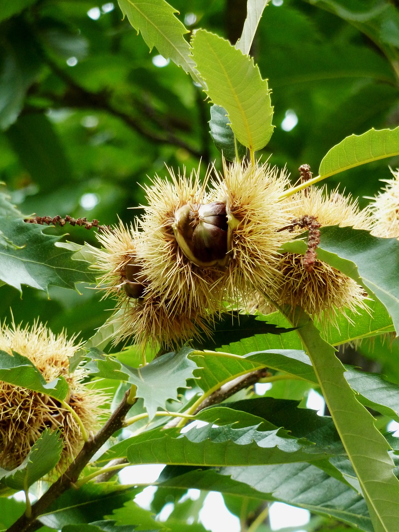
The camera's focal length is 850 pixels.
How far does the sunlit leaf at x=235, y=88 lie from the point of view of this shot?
37.9 cm.
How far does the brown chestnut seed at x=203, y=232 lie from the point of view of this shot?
37.9 cm.
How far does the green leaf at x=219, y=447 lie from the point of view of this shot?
40.2 cm.
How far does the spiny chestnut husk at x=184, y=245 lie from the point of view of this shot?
38.7 cm.
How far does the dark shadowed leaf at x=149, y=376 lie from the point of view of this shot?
36.9 cm.
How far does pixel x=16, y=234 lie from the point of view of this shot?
42.0 cm.
